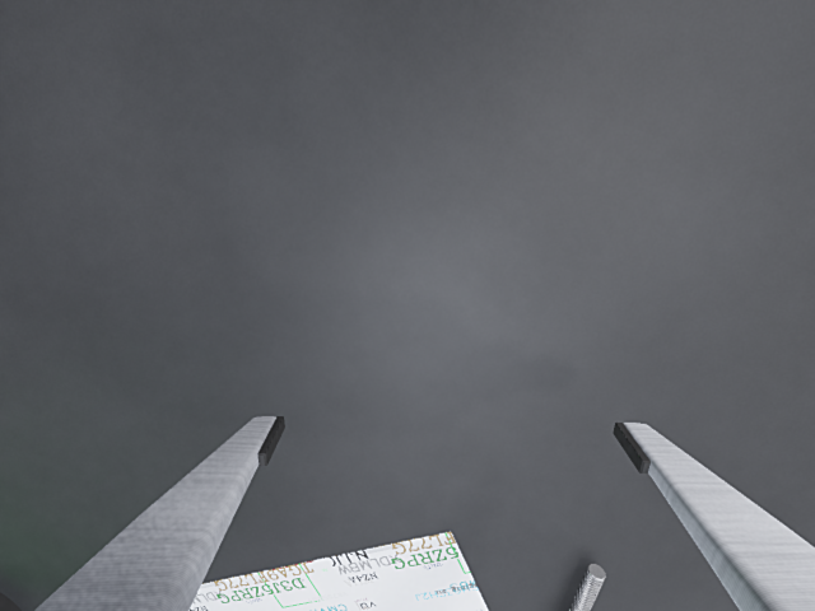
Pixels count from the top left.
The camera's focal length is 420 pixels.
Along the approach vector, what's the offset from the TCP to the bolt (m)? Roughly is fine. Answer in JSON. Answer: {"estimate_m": 0.03}
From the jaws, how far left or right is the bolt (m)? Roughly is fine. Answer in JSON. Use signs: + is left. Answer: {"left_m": -0.07}
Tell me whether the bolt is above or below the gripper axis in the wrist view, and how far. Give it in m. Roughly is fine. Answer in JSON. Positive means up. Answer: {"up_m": -0.11}
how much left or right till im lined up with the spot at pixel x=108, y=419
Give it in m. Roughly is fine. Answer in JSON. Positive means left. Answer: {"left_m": 0.15}
